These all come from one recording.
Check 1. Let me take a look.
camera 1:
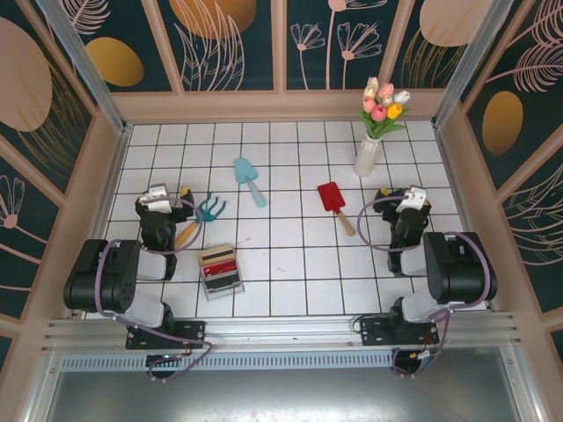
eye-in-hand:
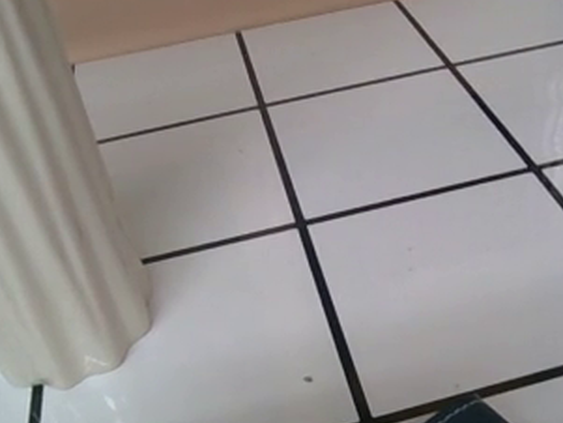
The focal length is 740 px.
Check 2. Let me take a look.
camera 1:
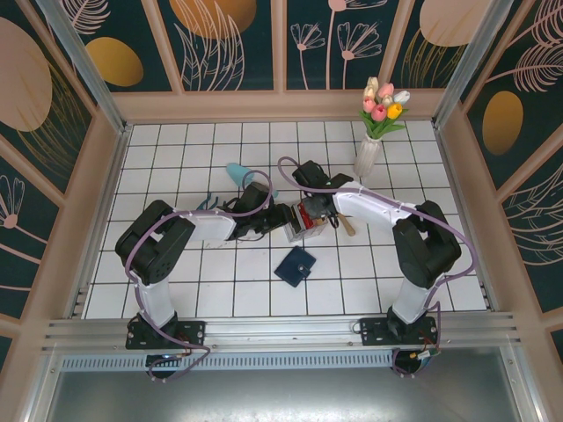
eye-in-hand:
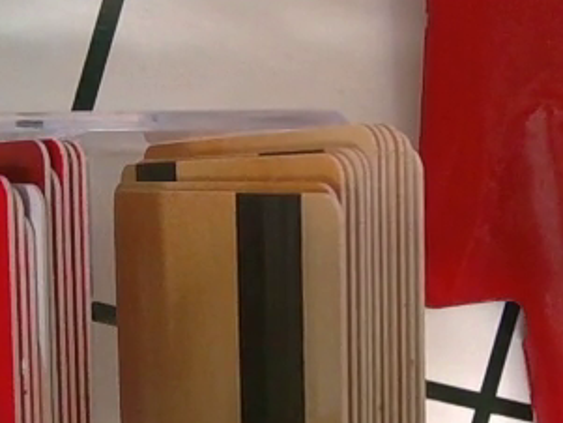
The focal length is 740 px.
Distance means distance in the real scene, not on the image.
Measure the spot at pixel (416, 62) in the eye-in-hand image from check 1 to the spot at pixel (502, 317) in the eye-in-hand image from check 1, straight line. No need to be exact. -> 190 millimeters
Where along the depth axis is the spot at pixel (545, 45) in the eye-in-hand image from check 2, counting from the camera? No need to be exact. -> 148 millimeters
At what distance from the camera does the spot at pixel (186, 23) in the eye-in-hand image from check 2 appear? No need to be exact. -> 151 millimeters
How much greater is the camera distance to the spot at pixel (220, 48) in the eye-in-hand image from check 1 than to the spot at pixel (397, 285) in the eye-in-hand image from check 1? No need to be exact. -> 181 millimeters
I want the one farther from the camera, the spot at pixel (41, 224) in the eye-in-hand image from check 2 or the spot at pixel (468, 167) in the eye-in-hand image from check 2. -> The spot at pixel (468, 167) in the eye-in-hand image from check 2
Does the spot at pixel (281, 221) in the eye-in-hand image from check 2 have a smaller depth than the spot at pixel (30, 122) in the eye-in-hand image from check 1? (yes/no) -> Yes
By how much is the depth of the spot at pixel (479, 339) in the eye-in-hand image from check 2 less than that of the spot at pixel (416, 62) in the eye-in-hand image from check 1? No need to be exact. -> 230 millimeters
